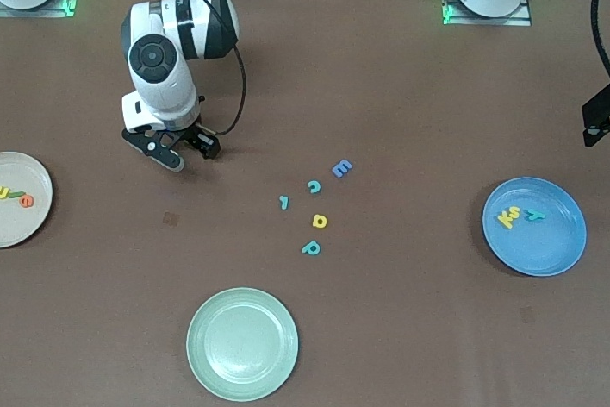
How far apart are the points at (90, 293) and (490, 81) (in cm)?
93.7
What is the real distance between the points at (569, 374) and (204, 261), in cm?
69.8
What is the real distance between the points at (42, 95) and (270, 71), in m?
0.489
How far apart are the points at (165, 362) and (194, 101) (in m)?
0.470
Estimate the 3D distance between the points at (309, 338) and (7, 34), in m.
0.927
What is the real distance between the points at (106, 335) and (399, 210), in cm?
61.1
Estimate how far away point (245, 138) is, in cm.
116.7
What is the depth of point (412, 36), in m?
1.247
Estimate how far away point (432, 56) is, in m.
1.231
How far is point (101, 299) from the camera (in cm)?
105.5
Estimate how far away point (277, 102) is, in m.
1.194
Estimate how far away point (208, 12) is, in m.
0.853
